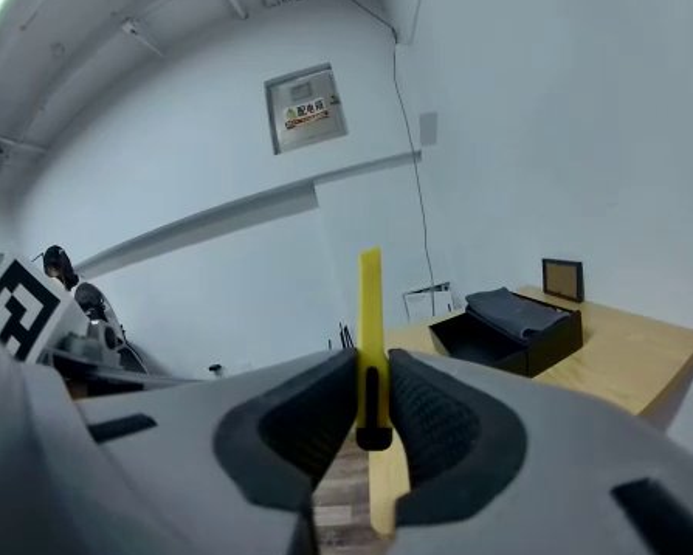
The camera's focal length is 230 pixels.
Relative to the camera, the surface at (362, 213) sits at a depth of 1.29 m.
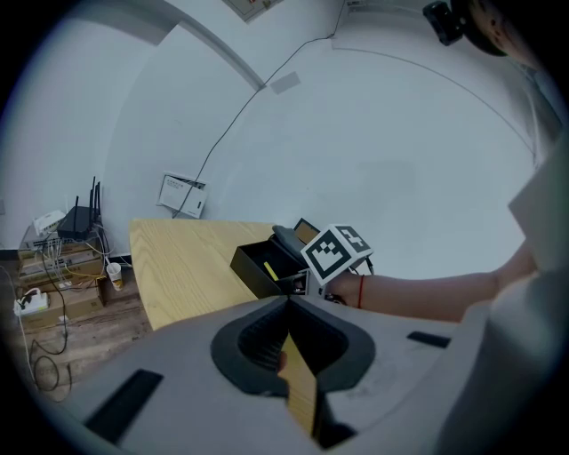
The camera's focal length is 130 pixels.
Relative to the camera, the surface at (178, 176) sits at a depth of 0.67 m.
